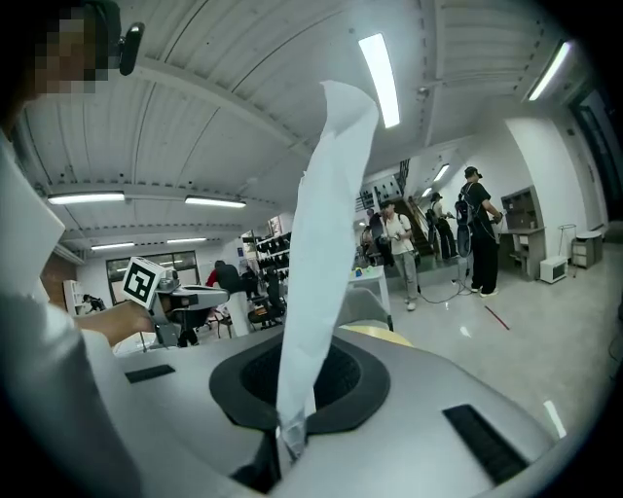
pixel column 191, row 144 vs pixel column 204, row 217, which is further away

pixel column 204, row 217

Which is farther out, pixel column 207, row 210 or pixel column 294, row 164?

pixel column 207, row 210

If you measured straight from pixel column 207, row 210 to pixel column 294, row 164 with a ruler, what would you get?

2.34 m

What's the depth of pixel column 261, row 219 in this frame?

4.43 m

